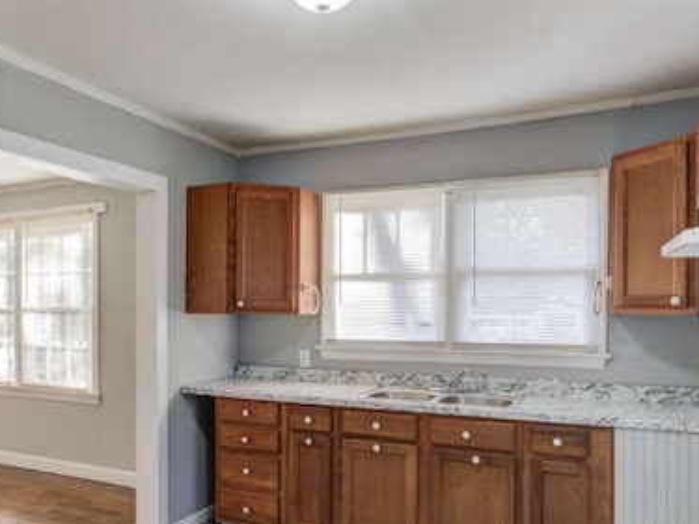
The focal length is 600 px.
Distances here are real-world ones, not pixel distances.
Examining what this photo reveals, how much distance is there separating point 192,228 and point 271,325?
0.93 metres

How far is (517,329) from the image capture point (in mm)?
3734

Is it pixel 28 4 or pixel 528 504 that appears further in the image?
pixel 528 504

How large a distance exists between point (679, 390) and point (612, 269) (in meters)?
0.79

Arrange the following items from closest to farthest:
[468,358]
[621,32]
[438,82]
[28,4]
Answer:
1. [28,4]
2. [621,32]
3. [438,82]
4. [468,358]

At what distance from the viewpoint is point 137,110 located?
3395 mm

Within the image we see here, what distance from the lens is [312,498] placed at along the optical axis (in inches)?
134

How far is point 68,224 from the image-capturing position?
504cm

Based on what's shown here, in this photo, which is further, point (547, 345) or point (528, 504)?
point (547, 345)

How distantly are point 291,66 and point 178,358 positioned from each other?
1934mm

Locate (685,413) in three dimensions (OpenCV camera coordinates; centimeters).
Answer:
(165, 76, 310)

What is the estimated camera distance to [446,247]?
3910mm

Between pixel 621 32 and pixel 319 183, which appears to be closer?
pixel 621 32

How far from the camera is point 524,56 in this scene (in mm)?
2906

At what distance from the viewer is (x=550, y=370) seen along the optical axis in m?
3.63

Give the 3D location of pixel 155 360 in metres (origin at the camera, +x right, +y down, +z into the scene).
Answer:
(-1.19, 0.61, 3.51)

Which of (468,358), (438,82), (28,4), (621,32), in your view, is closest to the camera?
(28,4)

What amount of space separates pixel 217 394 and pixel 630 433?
2.26 meters

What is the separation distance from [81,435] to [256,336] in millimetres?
1949

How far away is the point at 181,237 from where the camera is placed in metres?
3.84

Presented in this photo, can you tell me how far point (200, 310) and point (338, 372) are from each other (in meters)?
1.04

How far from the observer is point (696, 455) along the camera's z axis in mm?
2795

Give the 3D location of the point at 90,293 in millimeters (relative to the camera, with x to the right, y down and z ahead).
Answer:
(-2227, 271, 4891)
